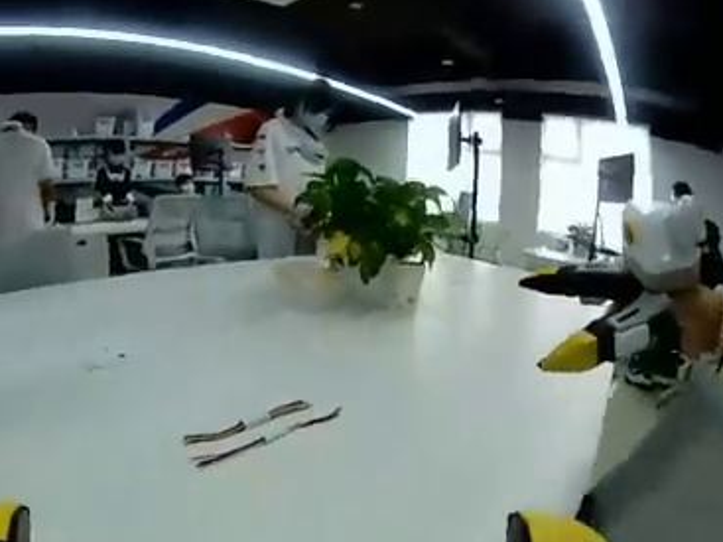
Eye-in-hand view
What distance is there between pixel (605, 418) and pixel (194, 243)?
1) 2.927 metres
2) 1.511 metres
1)
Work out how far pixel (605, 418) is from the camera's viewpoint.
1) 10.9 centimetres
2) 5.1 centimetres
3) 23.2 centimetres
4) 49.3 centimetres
4)
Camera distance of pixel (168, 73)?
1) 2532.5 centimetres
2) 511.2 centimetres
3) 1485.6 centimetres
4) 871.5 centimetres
2)
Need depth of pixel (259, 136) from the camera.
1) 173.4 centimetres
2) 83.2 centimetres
1)
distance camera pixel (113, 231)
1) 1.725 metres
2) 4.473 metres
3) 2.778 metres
3)
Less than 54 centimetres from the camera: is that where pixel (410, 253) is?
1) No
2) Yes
1)
